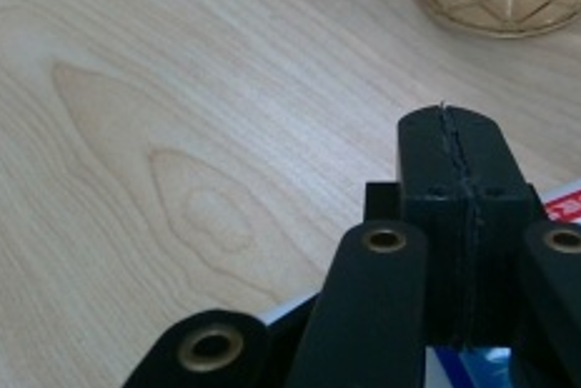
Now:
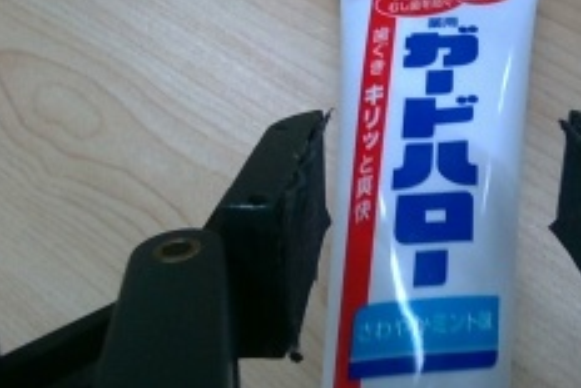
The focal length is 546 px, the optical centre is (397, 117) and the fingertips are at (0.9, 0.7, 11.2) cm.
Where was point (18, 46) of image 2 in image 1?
[177, 146]
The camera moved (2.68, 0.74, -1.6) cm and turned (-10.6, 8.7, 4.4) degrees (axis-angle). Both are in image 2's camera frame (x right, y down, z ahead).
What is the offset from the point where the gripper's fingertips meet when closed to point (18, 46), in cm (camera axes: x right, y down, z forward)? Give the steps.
Match in image 1: (177, 146)
Lens distortion: small
Corrected for the turn = (177, 146) rotated by (10.6, -8.7, -4.4) degrees = (71, 64)
Disparity in x = 71 - 18 = 53 px
Pixels from centre = 71 - 397 = -326 px
Depth = (focal length * move right - pixels from centre * move ahead) / disparity = (546 * 2.68 - (-326) * (-1.6)) / 53 = (1463.28 - 521.6) / 53 = 941.68 / 53 = 17.8 cm
Right of the camera = (x - centre x) * depth / focal length = (18 - 397) * 17.8 / 546 = -12.4 cm
Down from the camera = (y - centre y) * depth / focal length = (46 - 117) * 17.8 / 546 = -2.3 cm
Offset = (right, down, depth) - fingertips = (-12.4, -2.3, 17.8) - (0.9, 0.7, 11.2) = (-13.3, -3.0, 6.6) cm
If I closed now, would that point be between the fingertips? no
